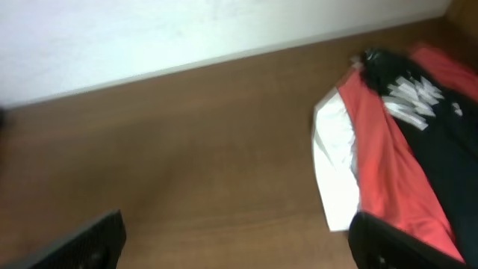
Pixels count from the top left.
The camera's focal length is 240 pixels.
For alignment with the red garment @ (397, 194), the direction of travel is right.
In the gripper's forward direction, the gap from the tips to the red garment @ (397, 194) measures 20 centimeters.
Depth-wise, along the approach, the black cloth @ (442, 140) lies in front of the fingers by 28 centimeters.
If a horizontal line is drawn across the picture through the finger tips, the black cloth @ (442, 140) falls above it.
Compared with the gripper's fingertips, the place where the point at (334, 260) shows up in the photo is lower.
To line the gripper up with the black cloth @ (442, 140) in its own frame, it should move 33 centimeters right and 10 centimeters down.
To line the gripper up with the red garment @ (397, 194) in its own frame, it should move 23 centimeters right and 15 centimeters down.
